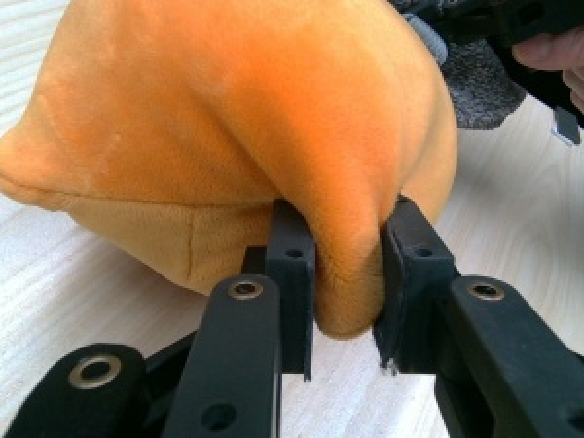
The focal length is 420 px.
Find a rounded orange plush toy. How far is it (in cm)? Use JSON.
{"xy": [232, 125], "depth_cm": 8.4}
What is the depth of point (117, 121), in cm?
9.7
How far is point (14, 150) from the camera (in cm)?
9.4
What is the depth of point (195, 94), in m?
0.090
